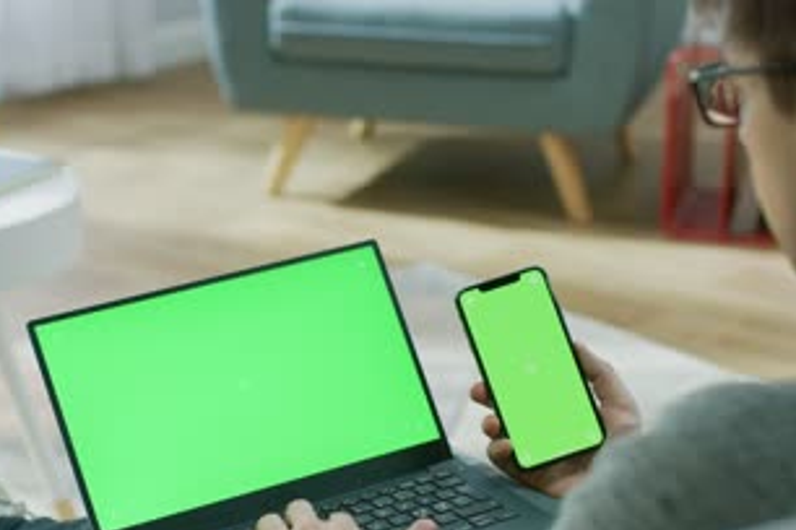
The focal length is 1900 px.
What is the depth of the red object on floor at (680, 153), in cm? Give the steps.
Opposite edges: (681, 46), (738, 245)
Actual size ≈ 38.2 cm
Size in the image = √((738 − 681)² + (245 − 46)²) = 207 px
Depth = focal length × actual size / size in the image = 1900 × 38.2 / 207 = 350.6 cm
